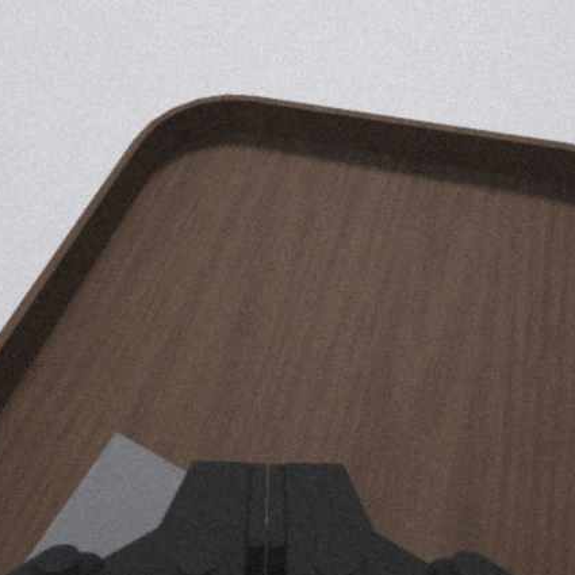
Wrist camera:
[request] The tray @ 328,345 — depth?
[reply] It's about 15.4cm away.
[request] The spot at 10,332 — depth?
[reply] It's about 14.5cm away.
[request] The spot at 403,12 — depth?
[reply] It's about 25.1cm away.
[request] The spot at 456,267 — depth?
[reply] It's about 16.7cm away.
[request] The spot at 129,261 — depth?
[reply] It's about 17.4cm away.
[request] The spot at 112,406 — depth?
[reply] It's about 14.7cm away.
